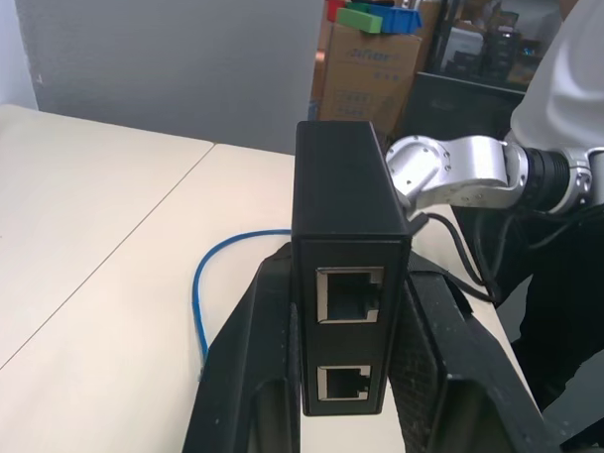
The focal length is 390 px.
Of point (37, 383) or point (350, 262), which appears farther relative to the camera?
point (37, 383)

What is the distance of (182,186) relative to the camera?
549mm

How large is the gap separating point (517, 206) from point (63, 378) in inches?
15.78

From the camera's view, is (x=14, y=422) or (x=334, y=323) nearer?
(x=334, y=323)

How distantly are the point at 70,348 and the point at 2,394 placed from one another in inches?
1.96

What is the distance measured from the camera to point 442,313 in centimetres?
6.6

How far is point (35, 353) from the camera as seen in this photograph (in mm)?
303

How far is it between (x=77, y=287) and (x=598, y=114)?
62.4 centimetres

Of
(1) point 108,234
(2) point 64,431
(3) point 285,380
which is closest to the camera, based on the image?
(3) point 285,380

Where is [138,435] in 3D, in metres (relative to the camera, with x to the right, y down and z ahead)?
(-0.113, 0.145, 0.268)

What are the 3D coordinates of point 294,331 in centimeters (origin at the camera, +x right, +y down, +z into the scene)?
(-0.1, 1.8, 6.6)

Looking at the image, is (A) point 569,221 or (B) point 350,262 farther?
(A) point 569,221

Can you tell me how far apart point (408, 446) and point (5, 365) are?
333 millimetres

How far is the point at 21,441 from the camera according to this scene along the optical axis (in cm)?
25.4

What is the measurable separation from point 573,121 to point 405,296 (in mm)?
603

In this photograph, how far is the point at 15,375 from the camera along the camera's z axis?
28.7 centimetres

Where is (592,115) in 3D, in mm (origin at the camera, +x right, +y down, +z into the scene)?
(372, -143, 488)

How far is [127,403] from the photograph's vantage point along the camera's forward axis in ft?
0.931

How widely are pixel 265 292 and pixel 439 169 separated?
0.972ft

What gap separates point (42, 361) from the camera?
11.76 inches

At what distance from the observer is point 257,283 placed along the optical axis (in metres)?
0.077

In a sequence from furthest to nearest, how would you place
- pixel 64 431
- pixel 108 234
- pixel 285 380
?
pixel 108 234 > pixel 64 431 > pixel 285 380

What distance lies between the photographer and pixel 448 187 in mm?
331
